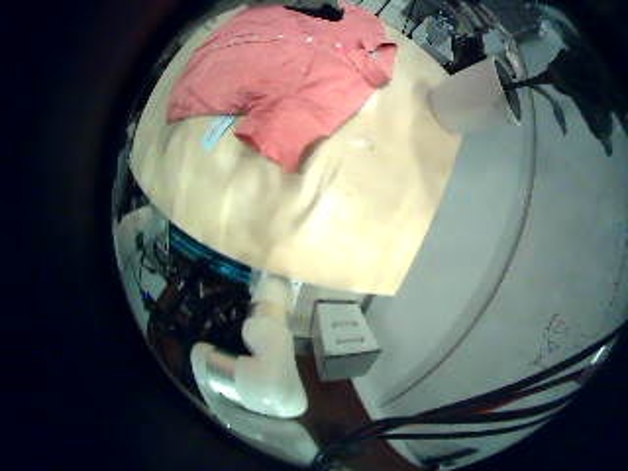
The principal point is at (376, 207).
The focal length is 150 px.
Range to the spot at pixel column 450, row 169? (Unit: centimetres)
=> Its depth is about 42.9 cm.
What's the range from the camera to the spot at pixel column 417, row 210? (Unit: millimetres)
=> 401 mm from the camera.
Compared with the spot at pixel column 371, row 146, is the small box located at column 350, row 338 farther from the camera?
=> yes
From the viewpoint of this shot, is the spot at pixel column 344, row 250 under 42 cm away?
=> yes
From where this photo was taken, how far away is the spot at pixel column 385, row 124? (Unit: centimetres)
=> 31.9 cm, roughly.
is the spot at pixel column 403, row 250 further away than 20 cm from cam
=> yes
